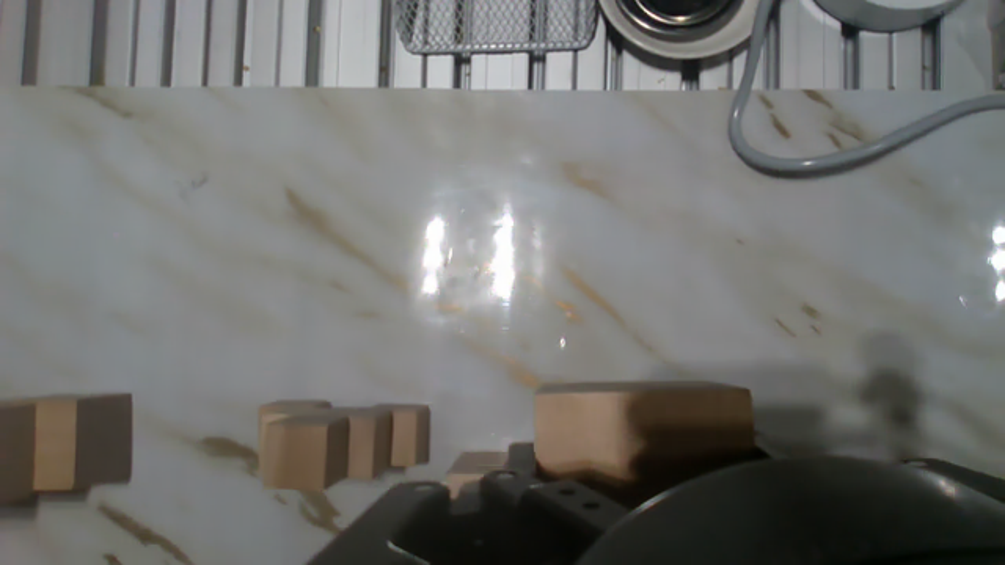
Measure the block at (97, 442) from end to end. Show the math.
True size ≈ 5.1 cm
Edge pixels: (36, 442), (131, 442)
Size in the image = 131 − 36 = 95 px
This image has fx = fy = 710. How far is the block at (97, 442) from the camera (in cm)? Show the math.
Distance = focal length × true size / size in the image = 710 × 5.1 / 95 = 38.1 cm
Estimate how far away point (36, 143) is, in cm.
44.0
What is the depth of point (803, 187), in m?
0.41
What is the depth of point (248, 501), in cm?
41.9
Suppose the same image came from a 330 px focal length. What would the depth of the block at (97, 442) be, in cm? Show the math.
Distance = focal length × true size / size in the image = 330 × 5.1 / 95 = 17.7 cm
